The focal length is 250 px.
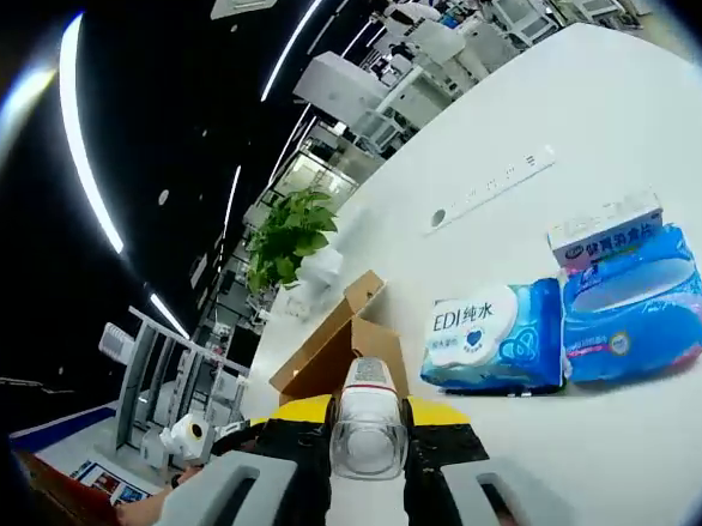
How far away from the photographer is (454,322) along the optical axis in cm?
22.1

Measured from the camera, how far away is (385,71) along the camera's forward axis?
453.2 cm

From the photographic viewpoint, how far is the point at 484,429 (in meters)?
0.185

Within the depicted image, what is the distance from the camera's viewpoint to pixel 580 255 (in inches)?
5.76

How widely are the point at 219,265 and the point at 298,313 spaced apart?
5.781 metres

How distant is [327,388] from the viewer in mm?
482

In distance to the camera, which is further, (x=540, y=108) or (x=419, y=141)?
(x=419, y=141)

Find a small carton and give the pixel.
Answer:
[604, 230]

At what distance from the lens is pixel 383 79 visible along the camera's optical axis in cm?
460.3

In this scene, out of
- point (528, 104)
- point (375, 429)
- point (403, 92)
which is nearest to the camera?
point (375, 429)

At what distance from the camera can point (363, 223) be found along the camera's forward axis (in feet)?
2.865

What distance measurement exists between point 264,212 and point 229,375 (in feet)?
15.793

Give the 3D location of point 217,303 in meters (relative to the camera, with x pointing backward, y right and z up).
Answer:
(-5.628, -3.340, -0.953)

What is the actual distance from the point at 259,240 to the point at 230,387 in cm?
198.9

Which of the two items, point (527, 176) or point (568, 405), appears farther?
point (527, 176)

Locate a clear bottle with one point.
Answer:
(367, 422)

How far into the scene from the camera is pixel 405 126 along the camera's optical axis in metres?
2.934

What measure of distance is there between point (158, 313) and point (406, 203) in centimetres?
500.8

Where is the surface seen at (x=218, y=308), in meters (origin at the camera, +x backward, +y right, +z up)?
(-5.636, -3.319, -1.074)
